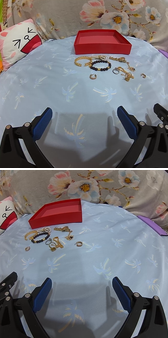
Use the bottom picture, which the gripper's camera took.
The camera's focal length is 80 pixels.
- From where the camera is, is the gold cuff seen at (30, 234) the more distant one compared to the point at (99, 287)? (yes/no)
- Yes
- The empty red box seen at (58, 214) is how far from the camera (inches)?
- Around 10.7 inches
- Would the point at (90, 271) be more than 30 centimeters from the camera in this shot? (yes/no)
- No
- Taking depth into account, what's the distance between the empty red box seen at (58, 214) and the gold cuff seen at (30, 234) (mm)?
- Around 143 millimeters
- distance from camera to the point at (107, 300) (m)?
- Around 0.110 meters
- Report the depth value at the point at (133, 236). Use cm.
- Around 25.2 centimeters
